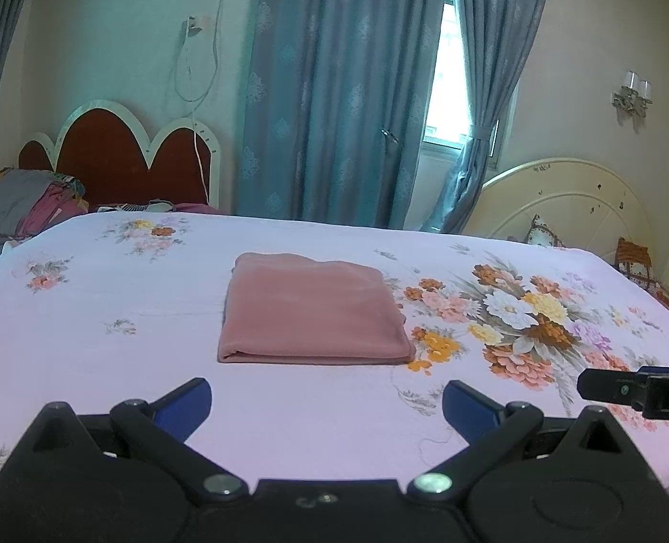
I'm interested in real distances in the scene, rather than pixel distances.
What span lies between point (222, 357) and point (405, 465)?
0.247m

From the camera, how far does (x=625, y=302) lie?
76.3 cm

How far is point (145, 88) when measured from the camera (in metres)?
1.509

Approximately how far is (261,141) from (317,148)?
0.274 meters

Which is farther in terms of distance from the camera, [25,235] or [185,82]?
[185,82]

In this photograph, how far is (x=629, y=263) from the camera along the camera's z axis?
1.835 metres

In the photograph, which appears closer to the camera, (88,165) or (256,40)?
(256,40)

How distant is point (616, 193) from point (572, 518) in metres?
2.559

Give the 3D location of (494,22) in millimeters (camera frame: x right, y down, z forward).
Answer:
(802, -1276, 1341)

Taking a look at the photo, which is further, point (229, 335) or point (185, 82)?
point (185, 82)

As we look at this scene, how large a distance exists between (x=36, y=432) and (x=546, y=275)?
1029 mm

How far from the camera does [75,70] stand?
4.620 feet

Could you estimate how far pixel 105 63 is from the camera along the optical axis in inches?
55.94

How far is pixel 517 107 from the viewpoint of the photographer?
1.613 m

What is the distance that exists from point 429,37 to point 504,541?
5.972 feet

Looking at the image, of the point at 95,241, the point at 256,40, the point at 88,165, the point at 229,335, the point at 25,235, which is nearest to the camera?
the point at 229,335

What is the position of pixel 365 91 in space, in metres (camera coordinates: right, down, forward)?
(0.148, -0.851, 1.526)

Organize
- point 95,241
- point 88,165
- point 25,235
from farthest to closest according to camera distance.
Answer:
point 88,165
point 25,235
point 95,241

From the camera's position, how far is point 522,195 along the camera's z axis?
1.781 m

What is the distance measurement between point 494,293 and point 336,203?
1.155 meters

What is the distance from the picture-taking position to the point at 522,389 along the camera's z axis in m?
0.431

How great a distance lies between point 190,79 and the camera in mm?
1523

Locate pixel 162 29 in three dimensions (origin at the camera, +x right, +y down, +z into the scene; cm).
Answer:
(-88.6, -129.5, 139.3)
